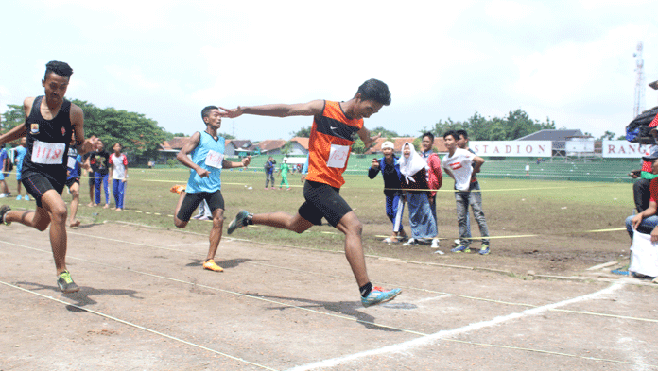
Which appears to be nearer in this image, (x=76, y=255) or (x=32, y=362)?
(x=32, y=362)

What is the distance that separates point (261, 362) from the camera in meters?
3.27

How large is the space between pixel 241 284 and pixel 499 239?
20.8 feet

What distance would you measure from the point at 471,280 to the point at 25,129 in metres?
5.09

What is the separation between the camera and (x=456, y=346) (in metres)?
3.65

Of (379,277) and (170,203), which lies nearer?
(379,277)

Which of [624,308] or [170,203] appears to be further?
[170,203]

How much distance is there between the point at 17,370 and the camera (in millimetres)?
3068

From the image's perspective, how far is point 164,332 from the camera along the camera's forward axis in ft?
12.7

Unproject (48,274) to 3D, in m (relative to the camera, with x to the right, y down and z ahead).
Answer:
(-3.30, 1.05, 5.96)

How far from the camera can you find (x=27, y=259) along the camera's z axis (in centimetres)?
685

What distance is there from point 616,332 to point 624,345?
338 mm

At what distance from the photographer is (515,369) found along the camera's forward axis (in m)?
3.24

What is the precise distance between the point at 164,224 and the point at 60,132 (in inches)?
272

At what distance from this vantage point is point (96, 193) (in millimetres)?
16625

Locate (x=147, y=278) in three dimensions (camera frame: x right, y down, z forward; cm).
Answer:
(-207, 107, 579)

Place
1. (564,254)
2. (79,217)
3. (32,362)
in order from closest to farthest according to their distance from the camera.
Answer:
1. (32,362)
2. (564,254)
3. (79,217)

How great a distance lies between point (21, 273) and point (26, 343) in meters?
2.79

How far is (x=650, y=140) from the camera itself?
595 cm

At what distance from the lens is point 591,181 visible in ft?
154

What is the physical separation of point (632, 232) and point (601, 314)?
2679 millimetres

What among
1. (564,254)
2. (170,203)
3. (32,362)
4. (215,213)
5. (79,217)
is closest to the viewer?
(32,362)

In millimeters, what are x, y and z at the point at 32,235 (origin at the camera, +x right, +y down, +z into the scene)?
(-5375, 909, 9195)
